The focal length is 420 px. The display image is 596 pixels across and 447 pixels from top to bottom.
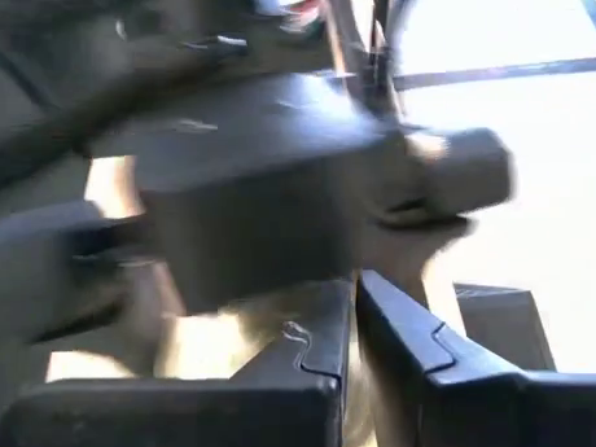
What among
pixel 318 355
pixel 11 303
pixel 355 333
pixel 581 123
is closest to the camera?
pixel 318 355

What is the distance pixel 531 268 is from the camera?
1.119m

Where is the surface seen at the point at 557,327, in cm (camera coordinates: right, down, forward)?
(66.7, 26.6, 104.2)

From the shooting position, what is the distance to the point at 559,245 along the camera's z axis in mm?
1141

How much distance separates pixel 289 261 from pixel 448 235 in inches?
3.04

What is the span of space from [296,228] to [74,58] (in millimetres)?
459

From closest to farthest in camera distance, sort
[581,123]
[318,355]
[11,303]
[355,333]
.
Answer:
[318,355], [355,333], [11,303], [581,123]

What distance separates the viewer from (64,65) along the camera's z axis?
0.443 metres

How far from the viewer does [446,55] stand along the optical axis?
60.07 inches

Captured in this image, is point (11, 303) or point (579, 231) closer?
point (11, 303)

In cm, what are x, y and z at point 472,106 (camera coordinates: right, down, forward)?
(59.2, -39.5, 139.6)

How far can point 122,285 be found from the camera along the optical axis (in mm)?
151

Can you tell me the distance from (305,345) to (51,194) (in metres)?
0.370

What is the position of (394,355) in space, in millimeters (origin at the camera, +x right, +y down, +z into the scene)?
(16, 22, 70)

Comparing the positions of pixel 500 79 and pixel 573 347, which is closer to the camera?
pixel 573 347

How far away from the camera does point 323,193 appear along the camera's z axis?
0.086 meters

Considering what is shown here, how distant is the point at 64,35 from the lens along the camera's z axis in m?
0.465

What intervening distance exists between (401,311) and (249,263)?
0.109 feet

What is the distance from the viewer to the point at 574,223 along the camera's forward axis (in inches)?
45.85

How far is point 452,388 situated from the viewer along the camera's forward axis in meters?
0.051

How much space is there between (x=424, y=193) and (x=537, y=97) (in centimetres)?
152.9

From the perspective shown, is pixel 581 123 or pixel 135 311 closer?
pixel 135 311

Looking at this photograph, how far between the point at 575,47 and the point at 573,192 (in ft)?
2.161
